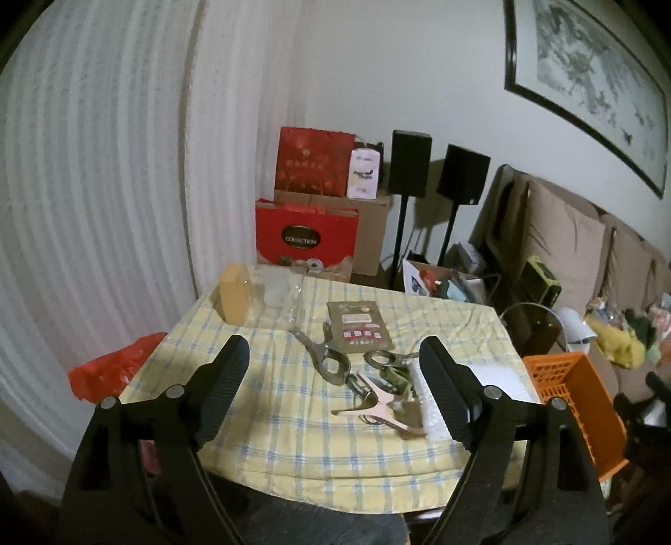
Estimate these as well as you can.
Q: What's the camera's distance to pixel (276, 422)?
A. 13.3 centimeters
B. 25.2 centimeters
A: B.
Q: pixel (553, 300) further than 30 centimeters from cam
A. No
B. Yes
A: B.
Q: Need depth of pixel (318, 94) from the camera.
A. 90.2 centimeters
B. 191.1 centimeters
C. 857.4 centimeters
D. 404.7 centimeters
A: A.
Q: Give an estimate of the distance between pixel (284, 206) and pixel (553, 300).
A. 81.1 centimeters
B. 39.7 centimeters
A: A.
